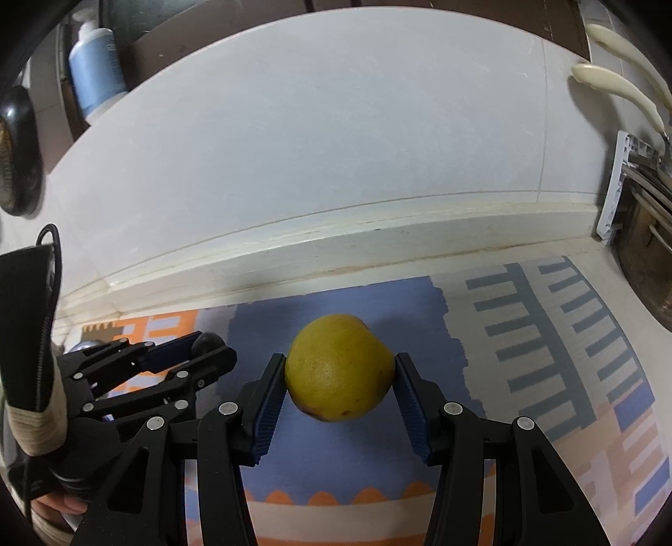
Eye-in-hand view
Prompt: Which object lies further away from the lens, the point at (430, 128) or the point at (421, 177)?
Response: The point at (421, 177), I'd say.

Prompt: I want the depth gap: how far behind the point at (453, 322) is the point at (276, 312)?
Response: 1.6 inches behind.

Prompt: please estimate depth for the point at (148, 384)
Response: Around 7.7 inches.

Prompt: Need depth of the point at (342, 87) from the camera.
Response: Maybe 6.2 inches.

Prompt: does the point at (293, 334) exceed 10 inches in distance from the camera
(Y/N)
Response: N.

